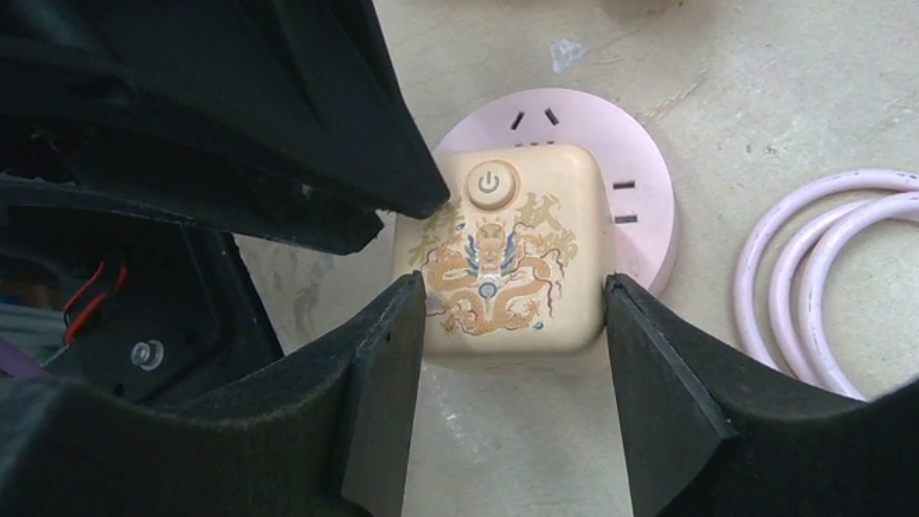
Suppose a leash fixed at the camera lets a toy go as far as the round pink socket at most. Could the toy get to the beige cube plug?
yes
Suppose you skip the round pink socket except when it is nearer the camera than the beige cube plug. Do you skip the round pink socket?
yes
